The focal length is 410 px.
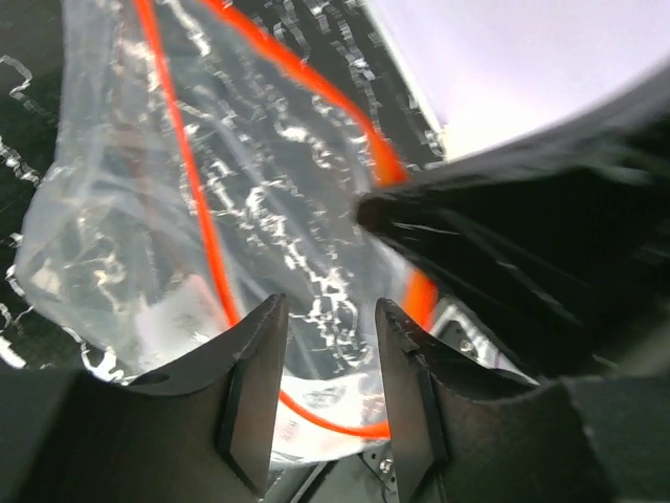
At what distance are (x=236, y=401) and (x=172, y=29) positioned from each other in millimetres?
366

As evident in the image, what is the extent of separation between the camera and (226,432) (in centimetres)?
6.9

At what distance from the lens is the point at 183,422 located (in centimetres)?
5.3

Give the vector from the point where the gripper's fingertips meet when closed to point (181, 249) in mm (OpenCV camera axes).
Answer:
(-126, -24, 186)

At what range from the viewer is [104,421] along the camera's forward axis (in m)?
0.039

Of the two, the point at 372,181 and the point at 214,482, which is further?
the point at 372,181

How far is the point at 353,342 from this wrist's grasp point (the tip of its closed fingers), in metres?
0.286

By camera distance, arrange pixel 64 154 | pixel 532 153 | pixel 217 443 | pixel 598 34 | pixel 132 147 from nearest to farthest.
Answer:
pixel 217 443
pixel 532 153
pixel 64 154
pixel 132 147
pixel 598 34

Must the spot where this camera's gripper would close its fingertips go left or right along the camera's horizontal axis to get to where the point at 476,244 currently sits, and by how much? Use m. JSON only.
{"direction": "right", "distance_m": 0.042}

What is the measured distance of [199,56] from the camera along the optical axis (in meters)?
0.354

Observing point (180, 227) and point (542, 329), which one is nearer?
point (542, 329)

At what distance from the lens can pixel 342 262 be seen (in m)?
0.425

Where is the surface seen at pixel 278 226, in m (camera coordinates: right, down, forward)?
(-0.054, -0.027, 0.386)

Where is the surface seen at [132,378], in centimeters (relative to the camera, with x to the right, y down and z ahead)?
(-15.5, 9.4, 30.8)

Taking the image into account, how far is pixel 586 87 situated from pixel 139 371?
510 millimetres

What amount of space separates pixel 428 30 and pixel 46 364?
0.515 metres

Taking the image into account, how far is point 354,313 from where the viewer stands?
0.428 meters

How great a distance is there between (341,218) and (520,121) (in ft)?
0.866

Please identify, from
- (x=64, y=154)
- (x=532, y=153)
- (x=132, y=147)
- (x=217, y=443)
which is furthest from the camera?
(x=132, y=147)

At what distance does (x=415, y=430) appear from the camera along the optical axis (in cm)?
8.0

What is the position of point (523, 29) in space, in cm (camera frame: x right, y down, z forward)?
(20.0, -24.1, 43.1)

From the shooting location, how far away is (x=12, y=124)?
278mm

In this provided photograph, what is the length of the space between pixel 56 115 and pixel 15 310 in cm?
14.0

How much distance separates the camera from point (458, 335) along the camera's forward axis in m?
0.505

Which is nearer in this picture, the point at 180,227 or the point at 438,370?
the point at 438,370

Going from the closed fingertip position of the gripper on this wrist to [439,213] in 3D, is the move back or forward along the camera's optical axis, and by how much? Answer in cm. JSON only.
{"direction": "back", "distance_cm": 2.8}

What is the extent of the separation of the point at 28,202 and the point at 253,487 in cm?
28.4
